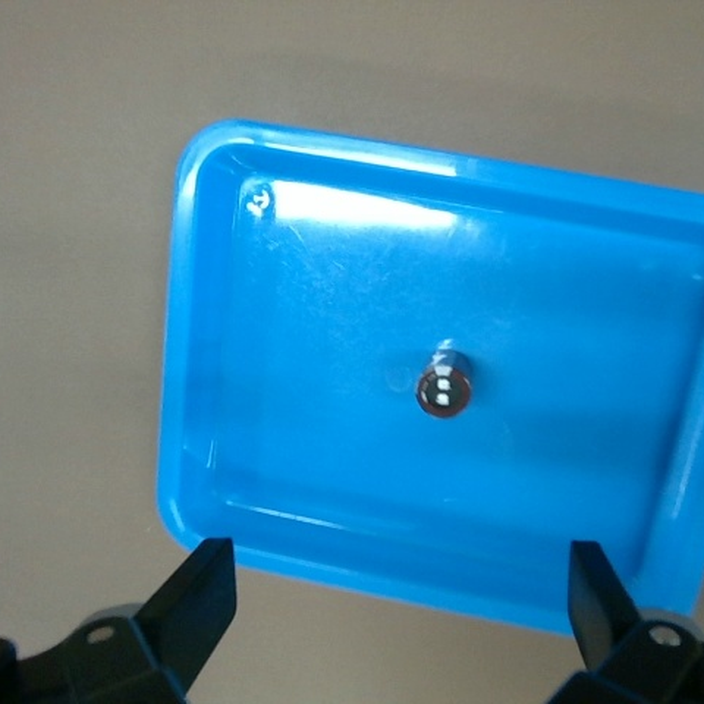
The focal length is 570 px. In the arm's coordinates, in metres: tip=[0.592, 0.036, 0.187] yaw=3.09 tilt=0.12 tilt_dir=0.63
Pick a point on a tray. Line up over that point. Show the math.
Tray: at (332, 321)
Spot straight below the gripper: (450, 408)
Gap right in the picture ≈ -0.071 m
Gap up in the picture ≈ 0.054 m
Picture right, in the arm's axes = (cos(yaw), sin(yaw)) = (cos(3.09), sin(3.09)) = (-0.999, 0.052)
Picture up, in the arm's axes = (-sin(yaw), cos(yaw)) = (-0.052, -0.999)
Move = gap right * picture right + gap up * picture up = -0.071 * (-0.999, 0.052) + 0.054 * (-0.052, -0.999) = (0.068, -0.058) m
New position = tip + move = (0.592, 0.036) + (0.068, -0.058) = (0.660, -0.022) m
Distance to move = sqrt(0.068^2 + (-0.058)^2) = 0.089 m
Lined up before moving (within 0.02 m)? 0.089 >= 0.02, so no
